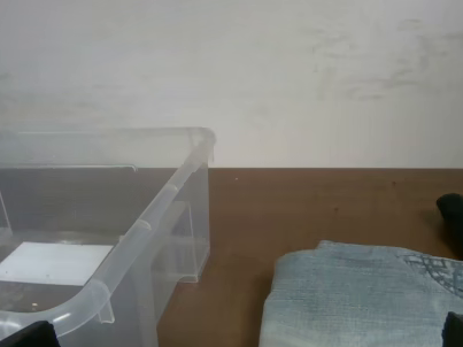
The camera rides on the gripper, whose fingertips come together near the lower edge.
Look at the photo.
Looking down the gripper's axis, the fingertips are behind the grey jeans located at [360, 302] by 6 in.
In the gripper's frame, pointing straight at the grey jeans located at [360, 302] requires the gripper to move down.
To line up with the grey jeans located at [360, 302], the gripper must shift right.
